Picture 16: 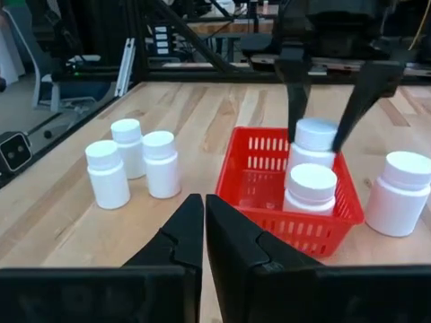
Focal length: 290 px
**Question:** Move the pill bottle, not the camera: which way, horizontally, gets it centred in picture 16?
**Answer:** left

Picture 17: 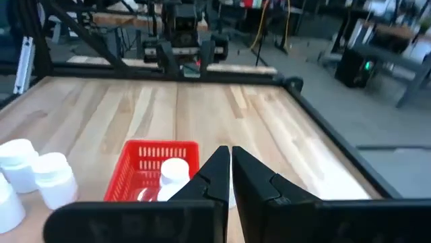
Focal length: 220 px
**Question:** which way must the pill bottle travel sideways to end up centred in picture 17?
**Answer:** right

